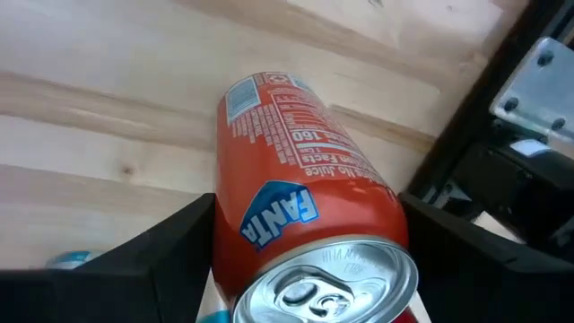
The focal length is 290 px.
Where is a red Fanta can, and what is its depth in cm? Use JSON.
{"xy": [314, 265], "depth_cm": 7.3}
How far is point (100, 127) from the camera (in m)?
0.16
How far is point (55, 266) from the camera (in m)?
0.20
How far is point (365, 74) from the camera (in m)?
0.18
